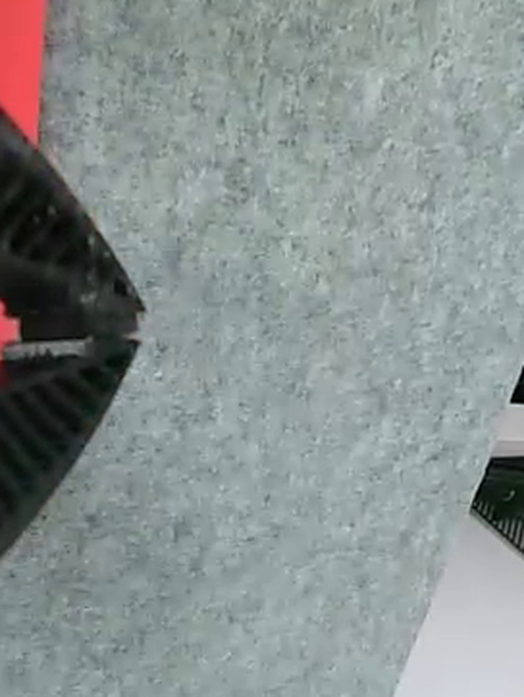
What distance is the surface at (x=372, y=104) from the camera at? ~30.8 cm
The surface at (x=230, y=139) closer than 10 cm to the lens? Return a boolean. False
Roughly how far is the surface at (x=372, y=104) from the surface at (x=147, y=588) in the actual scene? ~20.1 cm
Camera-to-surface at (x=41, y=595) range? ~32.5 cm
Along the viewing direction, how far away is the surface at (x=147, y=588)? ~34.2 cm
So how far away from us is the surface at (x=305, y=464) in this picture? ~35.0 cm
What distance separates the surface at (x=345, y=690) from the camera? ~39.9 cm
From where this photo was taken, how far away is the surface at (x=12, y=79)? ~24.3 cm
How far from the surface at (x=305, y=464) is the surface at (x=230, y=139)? ~13.2 cm
